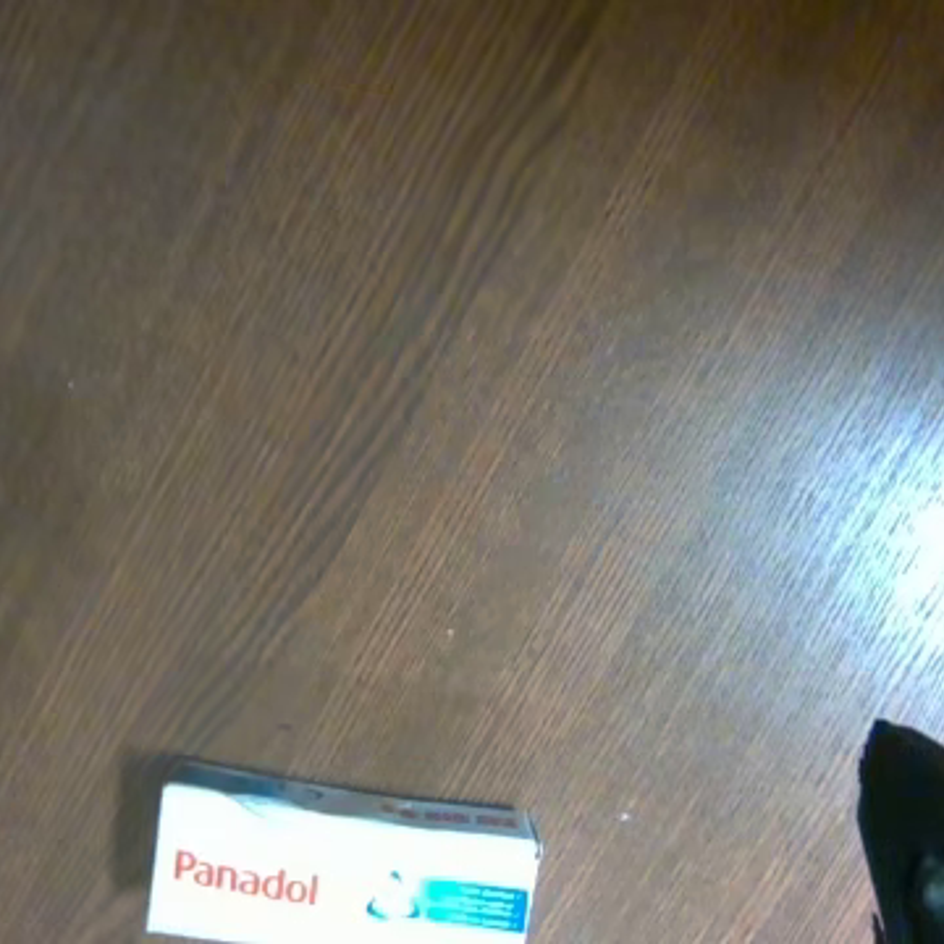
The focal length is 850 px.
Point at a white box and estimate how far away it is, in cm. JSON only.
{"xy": [297, 861], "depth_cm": 26.9}
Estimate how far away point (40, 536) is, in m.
0.298
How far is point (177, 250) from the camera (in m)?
0.290
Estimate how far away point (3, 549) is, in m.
0.298
